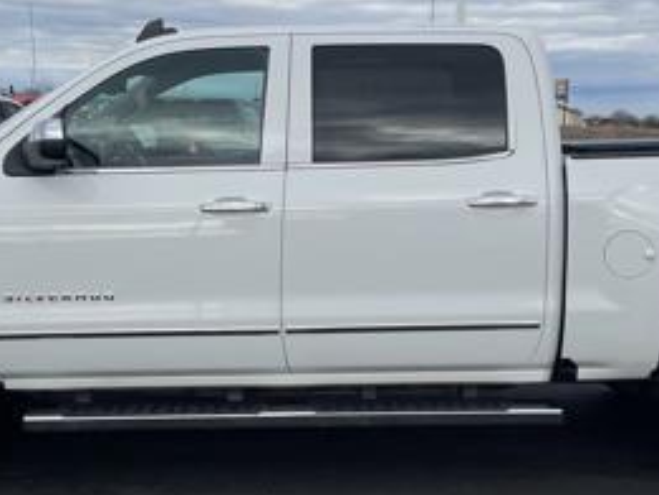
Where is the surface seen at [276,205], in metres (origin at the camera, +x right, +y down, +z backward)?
(-0.22, -0.17, -5.69)

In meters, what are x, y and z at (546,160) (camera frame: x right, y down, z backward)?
(0.93, -0.37, -5.79)

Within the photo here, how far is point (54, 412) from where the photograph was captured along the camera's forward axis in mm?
5795

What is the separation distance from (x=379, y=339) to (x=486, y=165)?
2.85 feet

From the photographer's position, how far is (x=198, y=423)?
5.71 meters

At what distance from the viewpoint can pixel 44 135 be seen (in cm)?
555

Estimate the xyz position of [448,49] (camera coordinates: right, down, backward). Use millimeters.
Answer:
(522, -870, -5966)

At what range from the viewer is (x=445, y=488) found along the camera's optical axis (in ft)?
19.6

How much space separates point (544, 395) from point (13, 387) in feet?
11.0

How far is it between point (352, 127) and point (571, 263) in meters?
1.10

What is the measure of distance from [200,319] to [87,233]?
0.60m

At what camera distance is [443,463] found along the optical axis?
6412 millimetres

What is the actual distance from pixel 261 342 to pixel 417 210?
0.87 meters

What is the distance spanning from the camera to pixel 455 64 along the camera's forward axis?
5.94 meters

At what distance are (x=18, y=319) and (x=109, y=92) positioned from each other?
1046mm

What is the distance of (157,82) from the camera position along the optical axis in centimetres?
588

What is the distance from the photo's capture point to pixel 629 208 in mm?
5746

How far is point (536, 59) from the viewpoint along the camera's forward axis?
5963 millimetres
